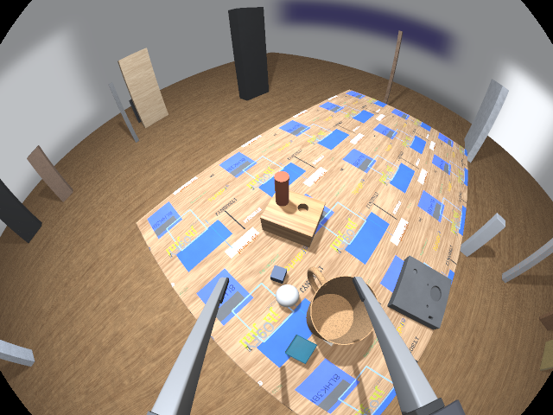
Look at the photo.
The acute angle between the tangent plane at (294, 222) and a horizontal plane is 0°.
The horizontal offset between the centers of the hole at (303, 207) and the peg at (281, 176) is 0.044 m.
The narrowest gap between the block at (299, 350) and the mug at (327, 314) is 0.011 m.
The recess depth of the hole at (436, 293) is 0.005 m.
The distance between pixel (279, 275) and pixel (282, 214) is 0.114 m.
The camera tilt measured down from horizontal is 54°.
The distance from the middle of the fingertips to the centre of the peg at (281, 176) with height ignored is 0.207 m.
